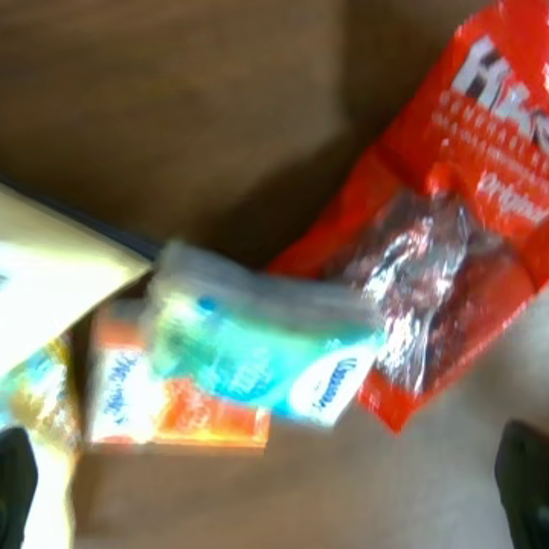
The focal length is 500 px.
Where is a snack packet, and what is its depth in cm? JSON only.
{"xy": [520, 154], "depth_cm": 18.0}
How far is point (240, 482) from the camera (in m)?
0.25
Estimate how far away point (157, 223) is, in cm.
20.6
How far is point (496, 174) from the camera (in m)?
0.18
